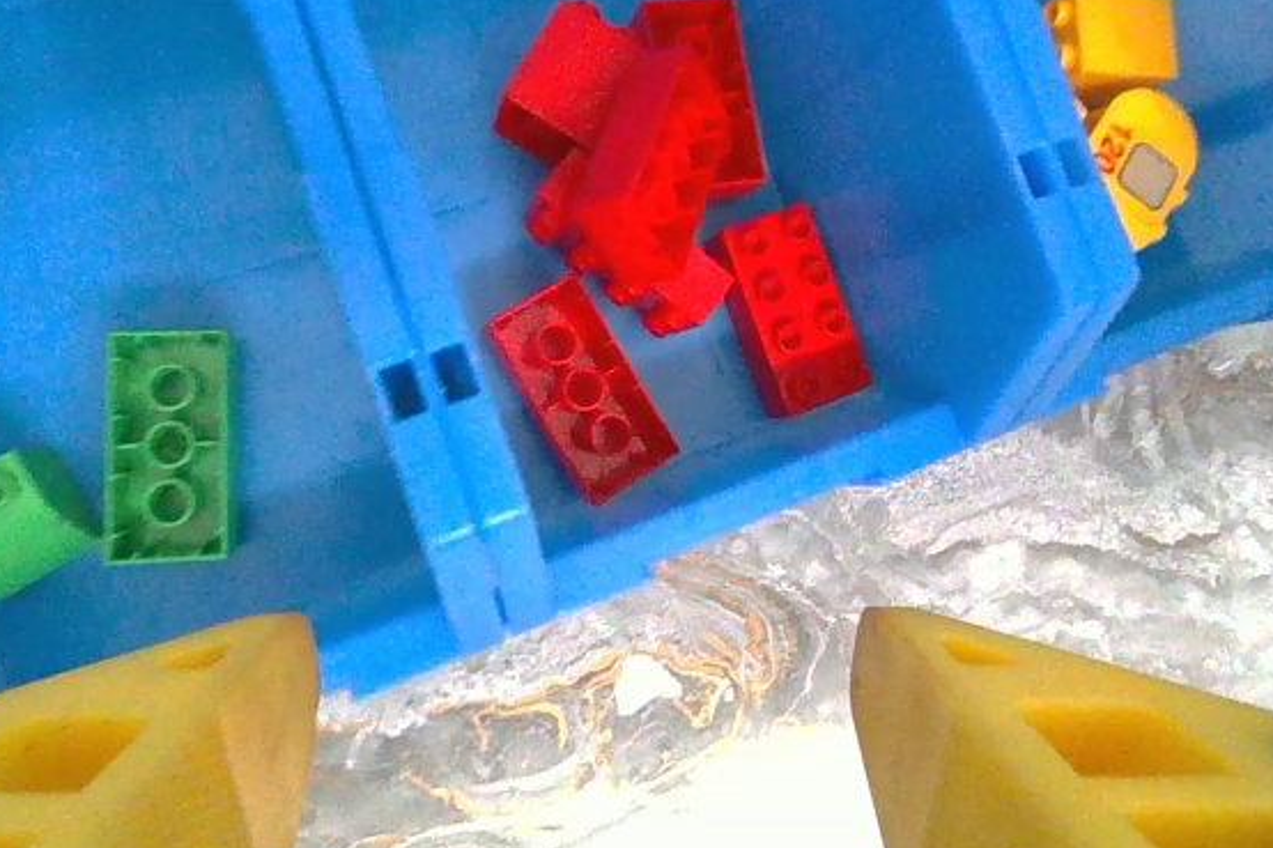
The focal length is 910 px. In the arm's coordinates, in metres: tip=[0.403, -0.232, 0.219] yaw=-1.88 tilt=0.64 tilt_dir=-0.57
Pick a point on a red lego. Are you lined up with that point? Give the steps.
Red lego: pixel (587, 396)
Where the gripper would land, going straight down: (494, 568)
Offset right in the picture ≈ 0.035 m
Offset up in the picture ≈ 0.043 m
Picture right, in the arm's axes = (cos(yaw), sin(yaw)) = (cos(-1.88), sin(-1.88)) = (-0.304, -0.953)
Picture up, in the arm's axes = (-sin(yaw), cos(yaw)) = (0.953, -0.304)
Move = offset right · picture right + offset up · picture up = 0.035 · (-0.304, -0.953) + 0.043 · (0.953, -0.304) = (0.030, -0.046) m
New position = tip + move = (0.403, -0.232) + (0.030, -0.046) = (0.433, -0.278) m
Length of the move = √(0.030² + (-0.046)²) = 0.055 m
Lined up (within 0.02 m)? 0.055 ≥ 0.02, so no
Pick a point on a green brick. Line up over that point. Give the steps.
Green brick: pixel (173, 515)
Where the gripper would land, going straight down: (494, 568)
Offset right in the picture ≈ -0.083 m
Offset up in the picture ≈ 0.008 m
Picture right, in the arm's axes = (cos(yaw), sin(yaw)) = (cos(-1.88), sin(-1.88)) = (-0.304, -0.953)
Picture up, in the arm's axes = (-sin(yaw), cos(yaw)) = (0.953, -0.304)
Move = offset right · picture right + offset up · picture up = -0.083 · (-0.304, -0.953) + 0.008 · (0.953, -0.304) = (0.033, 0.077) m
New position = tip + move = (0.403, -0.232) + (0.033, 0.077) = (0.436, -0.155) m
Length of the move = √(0.033² + 0.077²) = 0.084 m
Lined up before moving (within 0.02 m)? 0.084 ≥ 0.02, so no
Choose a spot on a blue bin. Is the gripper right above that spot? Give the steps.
Blue bin: pixel (178, 35)
Where the gripper would land, going straight down: (494, 568)
Offset right in the picture ≈ -0.095 m
Offset up in the picture ≈ 0.156 m
Picture right, in the arm's axes = (cos(yaw), sin(yaw)) = (cos(-1.88), sin(-1.88)) = (-0.304, -0.953)
Picture up, in the arm's axes = (-sin(yaw), cos(yaw)) = (0.953, -0.304)
Move = offset right · picture right + offset up · picture up = -0.095 · (-0.304, -0.953) + 0.156 · (0.953, -0.304) = (0.178, 0.043) m
New position = tip + move = (0.403, -0.232) + (0.178, 0.043) = (0.581, -0.189) m
Length of the move = √(0.178² + 0.043²) = 0.183 m
Lined up (within 0.02 m)? 0.183 ≥ 0.02, so no
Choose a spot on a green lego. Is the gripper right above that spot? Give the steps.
Green lego: pixel (3, 527)
Where the gripper would land, going straight down: (494, 568)
Offset right in the picture ≈ -0.124 m
Offset up in the picture ≈ 0.006 m
Picture right, in the arm's axes = (cos(yaw), sin(yaw)) = (cos(-1.88), sin(-1.88)) = (-0.304, -0.953)
Picture up, in the arm's axes = (-sin(yaw), cos(yaw)) = (0.953, -0.304)
Move = offset right · picture right + offset up · picture up = -0.124 · (-0.304, -0.953) + 0.006 · (0.953, -0.304) = (0.043, 0.116) m
New position = tip + move = (0.403, -0.232) + (0.043, 0.116) = (0.446, -0.116) m
Length of the move = √(0.043² + 0.116²) = 0.124 m
Lined up (within 0.02 m)? 0.124 ≥ 0.02, so no
